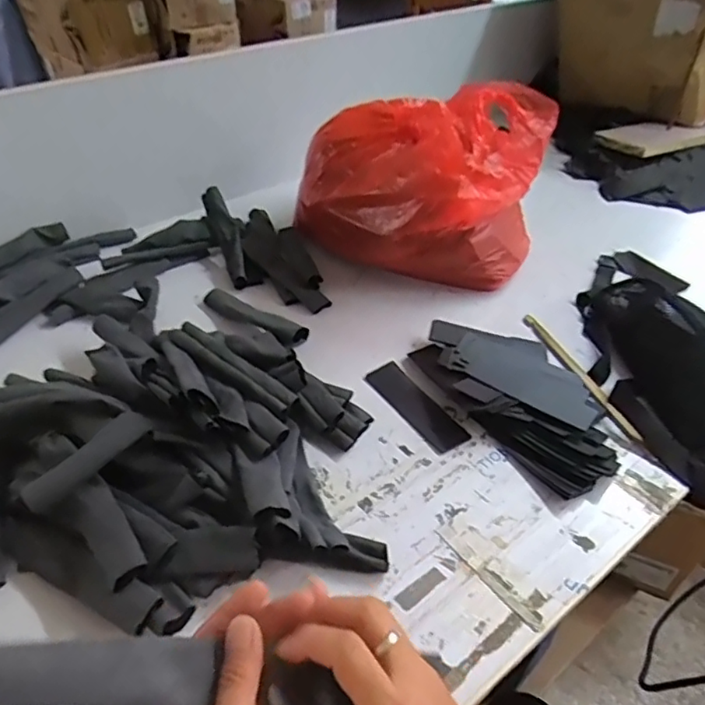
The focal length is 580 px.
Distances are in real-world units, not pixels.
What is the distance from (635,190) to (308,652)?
45.69 inches

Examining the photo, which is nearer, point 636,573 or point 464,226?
point 464,226

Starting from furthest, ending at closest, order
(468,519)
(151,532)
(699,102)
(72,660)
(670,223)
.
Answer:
(699,102) → (670,223) → (468,519) → (151,532) → (72,660)

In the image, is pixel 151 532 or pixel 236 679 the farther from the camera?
pixel 151 532

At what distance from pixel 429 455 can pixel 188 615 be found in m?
0.298

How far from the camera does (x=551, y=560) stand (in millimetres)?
562

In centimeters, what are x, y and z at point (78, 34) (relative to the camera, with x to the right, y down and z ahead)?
(-95.2, -110.3, 202.6)

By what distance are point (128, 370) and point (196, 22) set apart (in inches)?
78.50

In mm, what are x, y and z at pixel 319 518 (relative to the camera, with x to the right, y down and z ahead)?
(-32, 161, 565)

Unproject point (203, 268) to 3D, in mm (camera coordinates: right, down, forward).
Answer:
(-234, -131, 916)

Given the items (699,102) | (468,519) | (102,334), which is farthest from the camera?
(699,102)

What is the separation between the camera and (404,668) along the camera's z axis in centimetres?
31.7

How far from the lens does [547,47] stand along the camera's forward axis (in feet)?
3.965

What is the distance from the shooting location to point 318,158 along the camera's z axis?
0.850 m

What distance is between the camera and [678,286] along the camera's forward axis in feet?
2.998

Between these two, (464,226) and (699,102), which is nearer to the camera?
(464,226)

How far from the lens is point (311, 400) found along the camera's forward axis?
2.100 ft

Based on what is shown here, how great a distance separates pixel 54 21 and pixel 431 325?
2.047 metres

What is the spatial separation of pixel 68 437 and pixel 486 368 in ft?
1.535

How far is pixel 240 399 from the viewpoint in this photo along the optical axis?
2.051ft

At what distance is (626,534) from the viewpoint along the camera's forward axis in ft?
1.929

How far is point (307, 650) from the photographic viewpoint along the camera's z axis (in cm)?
30.9

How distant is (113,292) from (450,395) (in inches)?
19.26
